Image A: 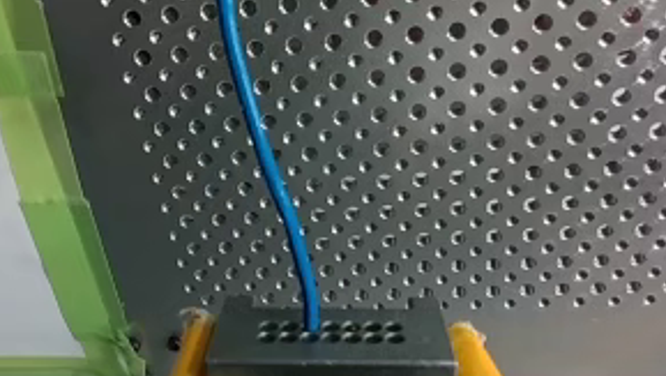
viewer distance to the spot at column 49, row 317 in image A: 46.8 cm
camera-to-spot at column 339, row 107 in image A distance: 36.9 cm
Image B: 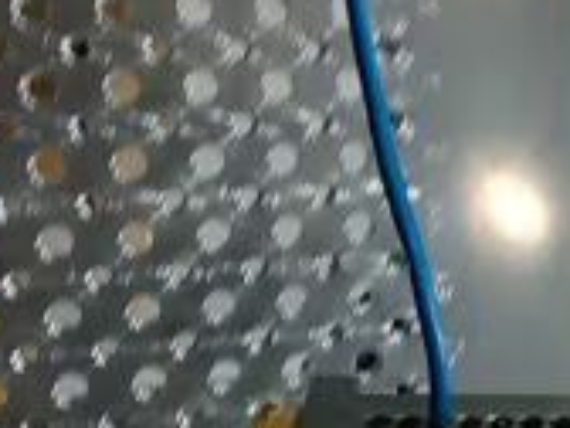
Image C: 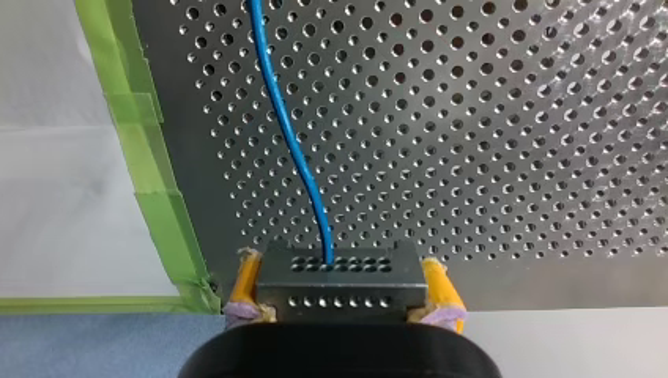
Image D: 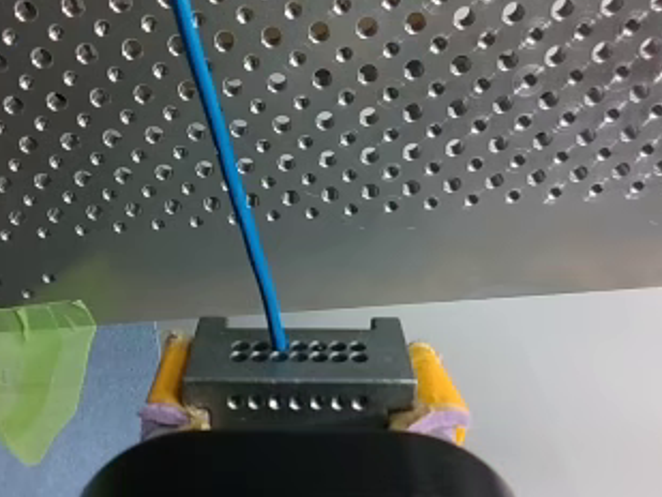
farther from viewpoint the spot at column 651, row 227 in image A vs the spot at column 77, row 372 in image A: The spot at column 77, row 372 in image A
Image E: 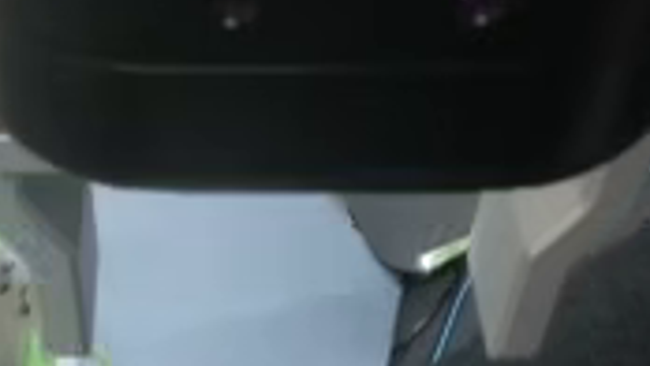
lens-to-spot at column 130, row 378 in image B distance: 28.4 cm
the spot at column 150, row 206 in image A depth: 41.1 cm
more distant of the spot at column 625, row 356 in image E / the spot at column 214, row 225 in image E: The spot at column 214, row 225 in image E
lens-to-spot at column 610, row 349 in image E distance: 99.8 cm
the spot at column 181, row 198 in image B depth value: 28.5 cm
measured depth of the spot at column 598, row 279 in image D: 36.2 cm
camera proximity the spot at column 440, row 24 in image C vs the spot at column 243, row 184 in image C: The spot at column 440, row 24 in image C
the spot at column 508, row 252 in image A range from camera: 40.6 cm
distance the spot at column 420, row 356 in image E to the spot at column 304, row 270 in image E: 18.7 cm
